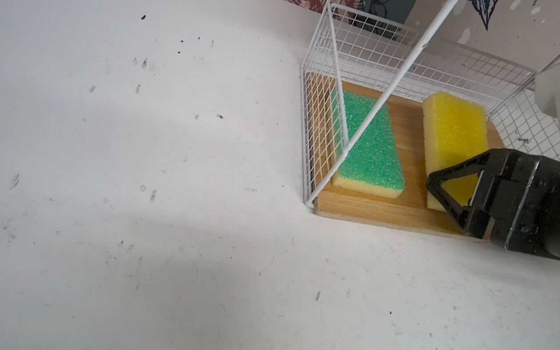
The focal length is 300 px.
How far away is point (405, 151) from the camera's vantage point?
1.162 feet

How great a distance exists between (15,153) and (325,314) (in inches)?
10.84

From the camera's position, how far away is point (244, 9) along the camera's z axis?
0.440m

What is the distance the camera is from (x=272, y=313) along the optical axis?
0.223 m

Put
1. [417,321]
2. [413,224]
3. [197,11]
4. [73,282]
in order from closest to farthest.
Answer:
[73,282]
[417,321]
[413,224]
[197,11]

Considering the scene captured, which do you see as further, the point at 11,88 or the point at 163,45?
the point at 163,45

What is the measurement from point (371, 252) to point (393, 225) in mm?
34

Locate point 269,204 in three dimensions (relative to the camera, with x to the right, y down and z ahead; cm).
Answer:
(-1.0, 2.6, 27.8)

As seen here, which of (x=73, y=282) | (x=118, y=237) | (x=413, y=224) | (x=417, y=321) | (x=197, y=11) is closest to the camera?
(x=73, y=282)

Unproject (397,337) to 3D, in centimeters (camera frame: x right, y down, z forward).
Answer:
(9.8, 12.7, 24.3)

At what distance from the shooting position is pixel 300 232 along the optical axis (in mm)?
270

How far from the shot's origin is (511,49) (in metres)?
0.569

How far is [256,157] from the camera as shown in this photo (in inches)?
11.96

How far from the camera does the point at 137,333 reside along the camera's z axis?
192mm

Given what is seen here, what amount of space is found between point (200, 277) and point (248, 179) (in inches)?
3.89

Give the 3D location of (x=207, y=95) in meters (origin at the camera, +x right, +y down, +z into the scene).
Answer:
(-0.078, -0.079, 0.329)

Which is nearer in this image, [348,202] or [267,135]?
[348,202]

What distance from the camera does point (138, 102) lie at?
29.7 centimetres

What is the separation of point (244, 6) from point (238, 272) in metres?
0.362

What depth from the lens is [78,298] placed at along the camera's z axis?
0.632 ft

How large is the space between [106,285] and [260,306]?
11.2 cm

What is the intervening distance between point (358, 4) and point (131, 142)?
1.435ft

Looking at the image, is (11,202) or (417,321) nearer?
(11,202)
